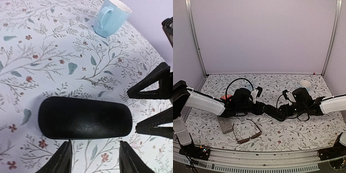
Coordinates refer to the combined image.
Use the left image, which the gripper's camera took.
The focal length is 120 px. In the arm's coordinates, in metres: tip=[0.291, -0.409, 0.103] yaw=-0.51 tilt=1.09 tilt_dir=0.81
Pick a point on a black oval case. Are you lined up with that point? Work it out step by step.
Black oval case: pixel (84, 118)
Spot straight below the gripper: (68, 150)
Offset right in the image ≈ 0.012 m
Offset up in the image ≈ 0.046 m
Image right, in the arm's axes = (cos(yaw), sin(yaw)) = (cos(-0.51), sin(-0.51)) = (0.873, -0.488)
Image up, in the arm's axes = (-sin(yaw), cos(yaw)) = (0.488, 0.873)
Move = offset right × image right + offset up × image up = 0.012 × (0.873, -0.488) + 0.046 × (0.488, 0.873) = (0.033, 0.034) m
Goal = tip + move = (0.291, -0.409) + (0.033, 0.034) = (0.324, -0.375) m
Distance to move = √(0.033² + 0.034²) = 0.047 m
Lined up (within 0.02 m)? 0.047 ≥ 0.02, so no
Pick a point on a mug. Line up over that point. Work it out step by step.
Mug: pixel (110, 17)
Spot straight below the gripper: (68, 150)
Offset right in the image ≈ 0.048 m
Offset up in the image ≈ 0.293 m
Image right, in the arm's axes = (cos(yaw), sin(yaw)) = (cos(-0.51), sin(-0.51)) = (0.873, -0.488)
Image up, in the arm's axes = (-sin(yaw), cos(yaw)) = (0.488, 0.873)
Move = offset right × image right + offset up × image up = 0.048 × (0.873, -0.488) + 0.293 × (0.488, 0.873) = (0.185, 0.232) m
Goal = tip + move = (0.291, -0.409) + (0.185, 0.232) = (0.476, -0.177) m
Distance to move = √(0.185² + 0.232²) = 0.297 m
Lined up before moving (within 0.02 m)? 0.297 ≥ 0.02, so no
